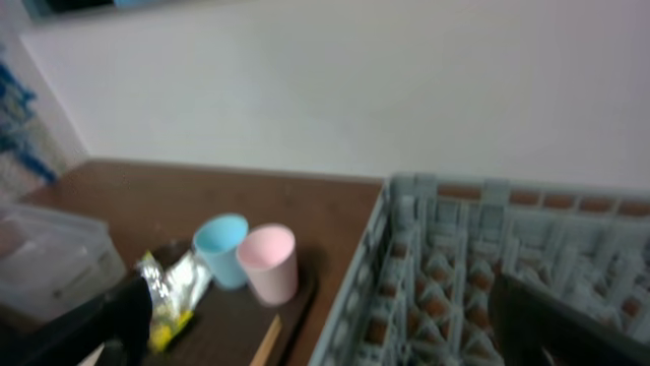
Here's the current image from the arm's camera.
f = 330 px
Going straight from point (210,215) to the rack at (477,265) covers 48.2 cm.
When the rack at (477,265) and point (147,172) are compared by camera distance, the farther is point (147,172).
Along the depth axis, point (114,179) lies beyond point (231,264) by 41.7 cm.
Taking depth into account, point (576,133) and point (151,264) are 66.2 cm apart.
